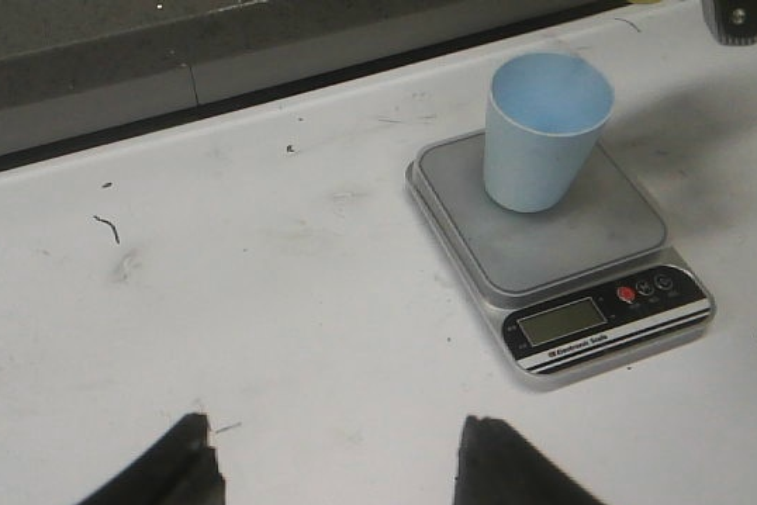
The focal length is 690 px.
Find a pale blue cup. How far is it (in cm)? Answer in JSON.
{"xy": [549, 99], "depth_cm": 45.8}
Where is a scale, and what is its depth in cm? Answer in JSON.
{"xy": [577, 284], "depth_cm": 45.4}
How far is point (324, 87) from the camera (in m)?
0.609
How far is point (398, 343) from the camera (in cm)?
46.1
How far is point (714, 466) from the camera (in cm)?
41.1
